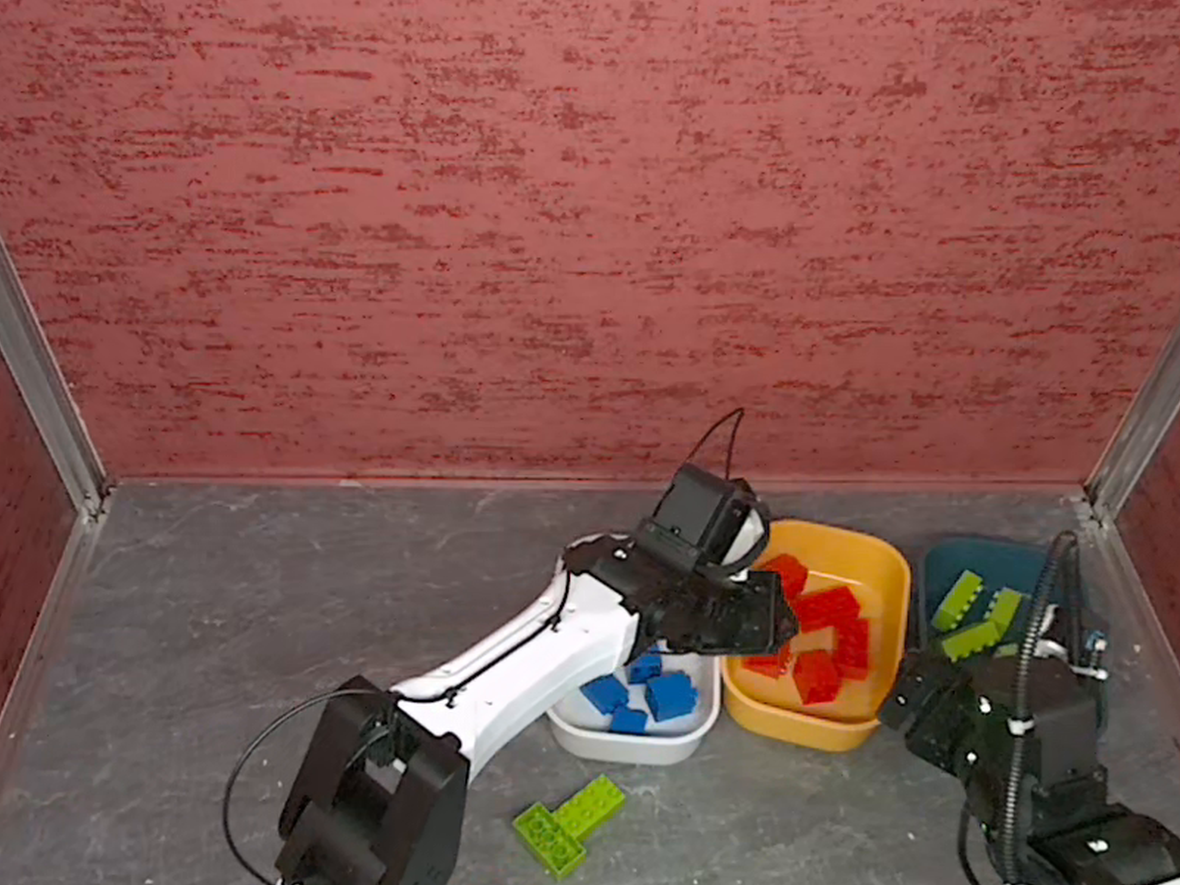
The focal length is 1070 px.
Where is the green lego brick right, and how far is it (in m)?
(1002, 617), 1.088 m
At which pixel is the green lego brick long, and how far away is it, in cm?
(590, 809), 96.3 cm
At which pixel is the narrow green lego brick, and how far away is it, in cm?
(548, 838), 94.2 cm
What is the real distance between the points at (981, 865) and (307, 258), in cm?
84.5
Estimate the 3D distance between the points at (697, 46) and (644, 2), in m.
0.057
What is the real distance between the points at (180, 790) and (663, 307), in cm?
66.2
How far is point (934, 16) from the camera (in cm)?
86.0
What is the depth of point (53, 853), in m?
0.944
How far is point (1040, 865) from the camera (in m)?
0.605
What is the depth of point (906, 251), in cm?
102.9
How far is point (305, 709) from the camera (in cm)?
104.8
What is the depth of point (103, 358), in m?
1.141
